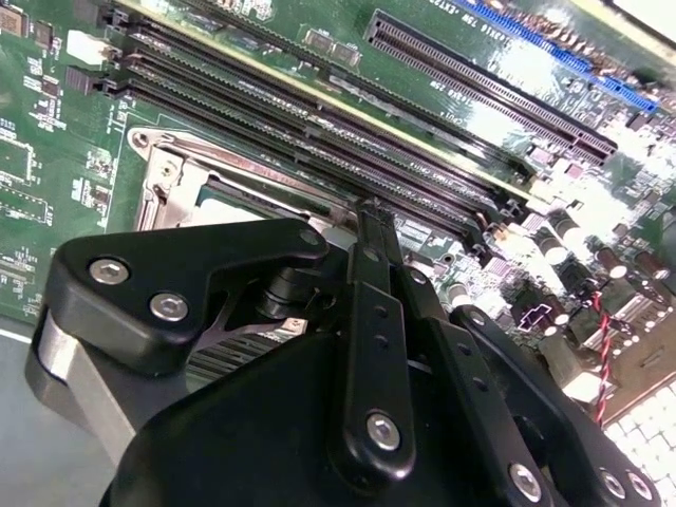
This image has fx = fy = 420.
The spot at (579, 380) sits 17.0 centimetres from the camera.
Between the spot at (618, 252) and the spot at (455, 112), the one that comes first in depth is the spot at (455, 112).
Of the spot at (187, 86) and the spot at (385, 426), the camera is farther from the spot at (187, 86).
